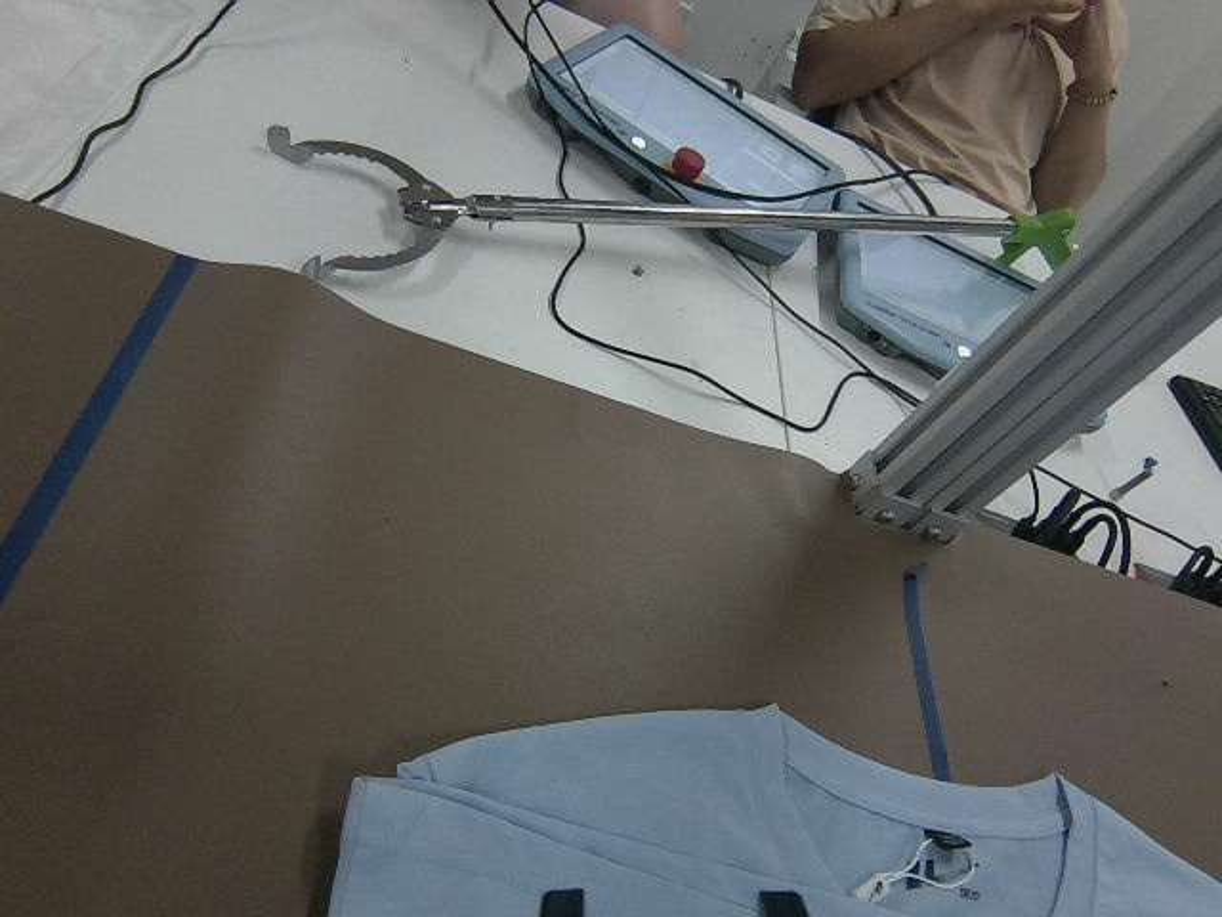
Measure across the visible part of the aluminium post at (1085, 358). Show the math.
True size: about 6.4 cm
Endpoints: (1031, 301), (1120, 396)
Size in pixels = sqrt((1120 - 1031)^2 + (396 - 301)^2) = 130 px
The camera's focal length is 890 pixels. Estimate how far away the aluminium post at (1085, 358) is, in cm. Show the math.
Depth = focal length * true size / size in pixels = 890 * 6.4 / 130 = 43.8 cm
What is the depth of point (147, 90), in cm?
63.6
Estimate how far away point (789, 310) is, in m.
0.802
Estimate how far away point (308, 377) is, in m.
0.405
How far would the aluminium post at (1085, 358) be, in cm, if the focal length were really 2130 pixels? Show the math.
Depth = focal length * true size / size in pixels = 2130 * 6.4 / 130 = 104.9 cm
